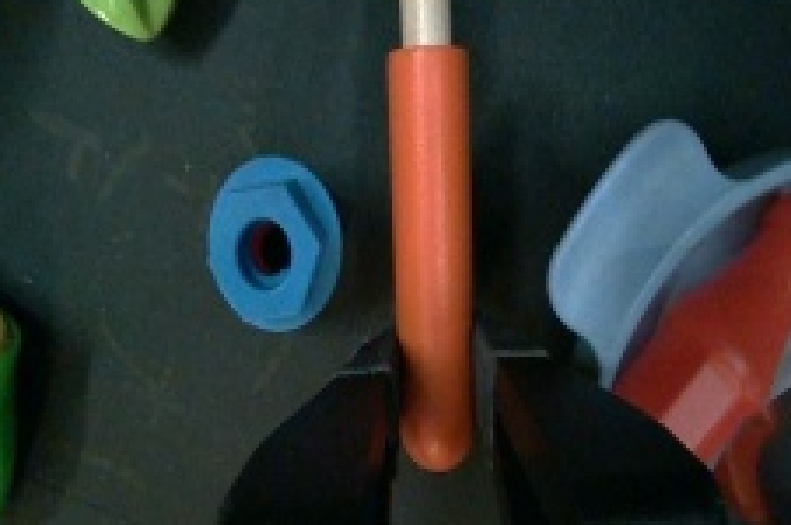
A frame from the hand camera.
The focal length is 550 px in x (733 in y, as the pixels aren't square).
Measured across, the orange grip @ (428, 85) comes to 1.7 centimetres.
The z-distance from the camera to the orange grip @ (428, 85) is 11.9 centimetres.
